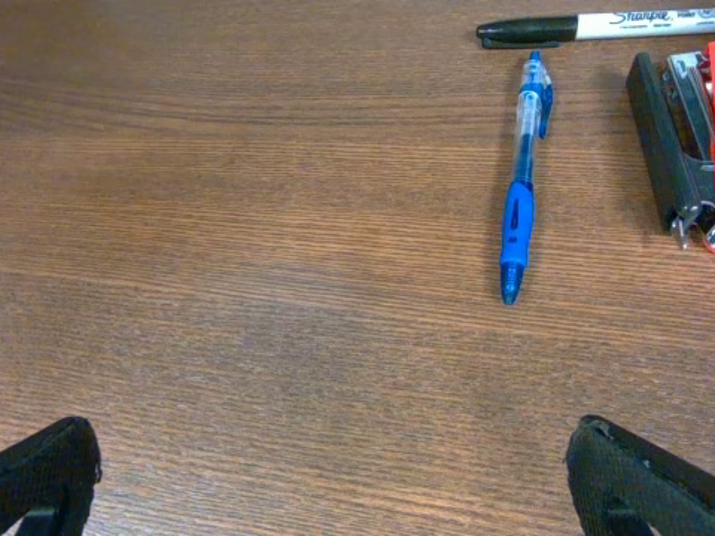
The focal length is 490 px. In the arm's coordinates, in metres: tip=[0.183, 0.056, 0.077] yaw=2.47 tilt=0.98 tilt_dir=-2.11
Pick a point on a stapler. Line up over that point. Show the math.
Stapler: at (690, 94)
Where the gripper would land: (385, 486)
Error right in the image ≈ 0.140 m
Error up in the image ≈ 0.151 m
Image right, in the arm's axes = (cos(yaw), sin(yaw)) = (cos(2.47), sin(2.47)) = (-0.783, 0.622)
Image up, in the arm's axes = (-sin(yaw), cos(yaw)) = (-0.622, -0.783)
Move = error right × image right + error up × image up = 0.140 × (-0.783, 0.622) + 0.151 × (-0.622, -0.783) = (-0.204, -0.031) m
Target = tip + move = (0.183, 0.056) + (-0.204, -0.031) = (-0.021, 0.025) m
Length of the move = √((-0.204)² + (-0.031)²) = 0.206 m
Lined up before the move (within 0.02 m)? 0.206 ≥ 0.02, so no
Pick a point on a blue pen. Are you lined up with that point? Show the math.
Blue pen: at (535, 101)
Where the gripper would land: (385, 486)
Error right in the image ≈ 0.081 m
Error up in the image ≈ 0.168 m
Image right, in the arm's axes = (cos(yaw), sin(yaw)) = (cos(2.47), sin(2.47)) = (-0.783, 0.622)
Image up, in the arm's axes = (-sin(yaw), cos(yaw)) = (-0.622, -0.783)
Move = error right × image right + error up × image up = 0.081 × (-0.783, 0.622) + 0.168 × (-0.622, -0.783) = (-0.168, -0.081) m
Target = tip + move = (0.183, 0.056) + (-0.168, -0.081) = (0.015, -0.025) m
Length of the move = √((-0.168)² + (-0.081)²) = 0.187 m
Lined up (within 0.02 m)? 0.187 ≥ 0.02, so no
